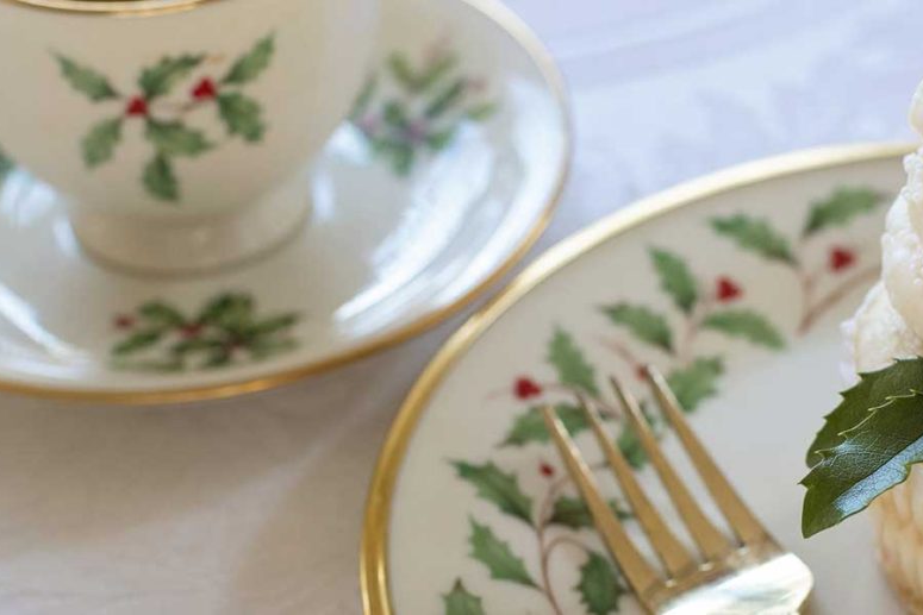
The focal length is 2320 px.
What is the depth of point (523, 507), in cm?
44.9
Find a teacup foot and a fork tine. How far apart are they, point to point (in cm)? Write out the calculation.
Teacup foot: at (192, 234), depth ≈ 52.5 cm
Fork tine: at (600, 510), depth ≈ 44.5 cm
Gap in the image plane ≈ 10.8 cm
Depth gap = 52.5 − 44.5 = 8.0 cm
Straight-line distance = √(gap in the image plane² + depth gap²) = √(10.8² + 8.0²) = 13.4 cm
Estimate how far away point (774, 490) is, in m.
0.456
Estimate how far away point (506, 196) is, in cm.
52.1
